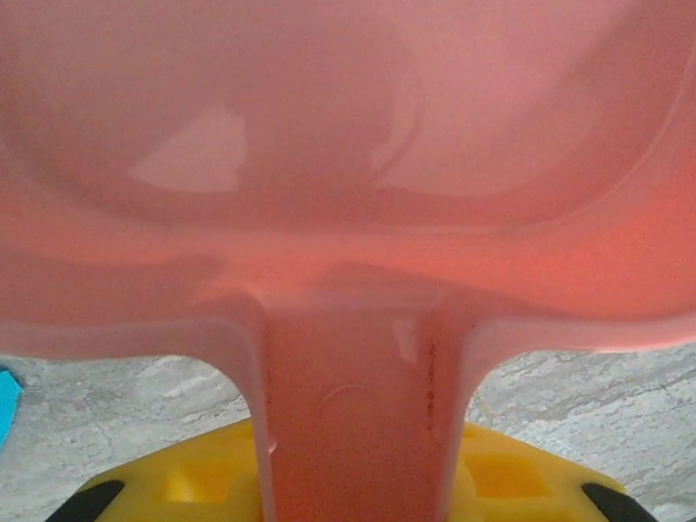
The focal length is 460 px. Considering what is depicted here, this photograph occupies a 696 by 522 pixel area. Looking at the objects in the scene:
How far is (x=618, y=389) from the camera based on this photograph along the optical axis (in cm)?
15.1

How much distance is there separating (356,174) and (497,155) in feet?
0.085

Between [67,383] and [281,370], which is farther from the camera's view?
[67,383]

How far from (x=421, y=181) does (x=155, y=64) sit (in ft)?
0.163

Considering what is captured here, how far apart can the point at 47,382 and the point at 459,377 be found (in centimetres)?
12.0

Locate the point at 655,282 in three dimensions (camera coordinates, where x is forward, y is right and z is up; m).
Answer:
(0.063, 0.042, -0.003)

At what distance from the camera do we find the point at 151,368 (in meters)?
0.125

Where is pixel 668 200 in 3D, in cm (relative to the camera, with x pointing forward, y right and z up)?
(7.4, 5.2, 1.0)

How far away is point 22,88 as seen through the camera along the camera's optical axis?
0.077 m

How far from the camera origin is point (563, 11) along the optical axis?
0.077 meters

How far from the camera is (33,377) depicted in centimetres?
12.2

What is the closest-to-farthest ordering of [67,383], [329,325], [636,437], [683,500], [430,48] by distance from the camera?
[329,325]
[430,48]
[67,383]
[636,437]
[683,500]

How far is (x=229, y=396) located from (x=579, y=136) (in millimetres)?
110

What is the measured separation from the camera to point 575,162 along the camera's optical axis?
0.274ft

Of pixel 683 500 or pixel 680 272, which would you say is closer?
pixel 680 272

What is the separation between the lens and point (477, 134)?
0.083 m

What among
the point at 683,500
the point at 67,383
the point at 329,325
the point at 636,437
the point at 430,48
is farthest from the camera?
the point at 683,500

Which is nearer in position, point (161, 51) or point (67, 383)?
point (161, 51)

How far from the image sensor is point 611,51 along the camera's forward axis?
0.260ft

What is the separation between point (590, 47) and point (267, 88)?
0.184 ft

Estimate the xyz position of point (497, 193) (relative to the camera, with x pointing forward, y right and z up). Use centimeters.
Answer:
(8.5, 2.8, 1.2)

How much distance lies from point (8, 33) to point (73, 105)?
0.044 feet

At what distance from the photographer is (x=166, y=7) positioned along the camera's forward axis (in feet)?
0.239
